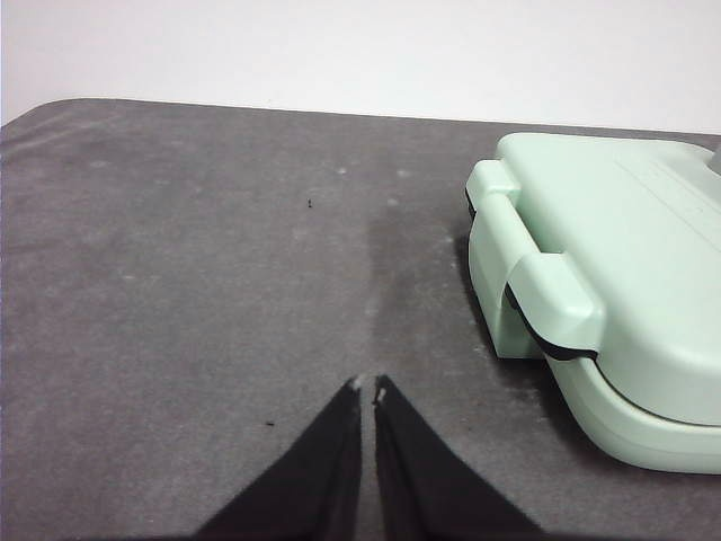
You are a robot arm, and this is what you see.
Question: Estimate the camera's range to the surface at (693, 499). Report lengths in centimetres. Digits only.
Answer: 23.5

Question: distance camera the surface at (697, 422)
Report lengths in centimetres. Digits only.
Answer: 20.2

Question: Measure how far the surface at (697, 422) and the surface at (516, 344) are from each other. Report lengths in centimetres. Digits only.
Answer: 10.4

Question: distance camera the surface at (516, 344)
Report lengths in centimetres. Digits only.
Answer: 29.5

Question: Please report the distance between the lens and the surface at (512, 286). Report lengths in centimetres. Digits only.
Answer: 26.1

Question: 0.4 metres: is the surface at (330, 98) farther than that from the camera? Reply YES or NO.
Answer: YES

